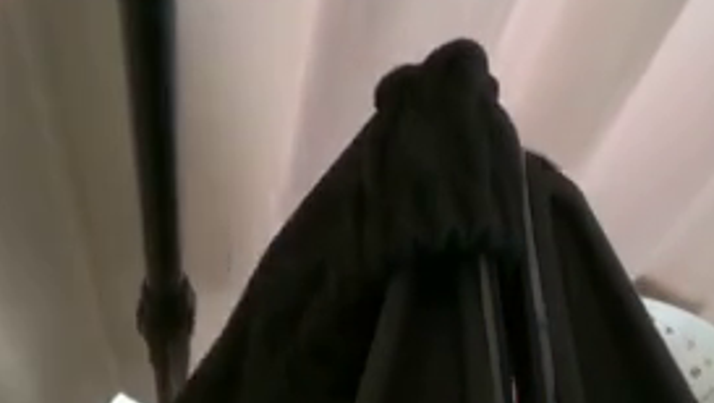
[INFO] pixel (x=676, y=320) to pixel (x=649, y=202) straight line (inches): 11.9
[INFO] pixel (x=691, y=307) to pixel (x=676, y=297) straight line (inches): 3.1
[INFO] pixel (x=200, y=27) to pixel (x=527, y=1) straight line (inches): 9.0
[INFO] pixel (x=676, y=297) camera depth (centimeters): 121.8
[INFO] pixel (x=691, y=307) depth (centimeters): 127.7
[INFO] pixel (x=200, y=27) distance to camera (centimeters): 57.3
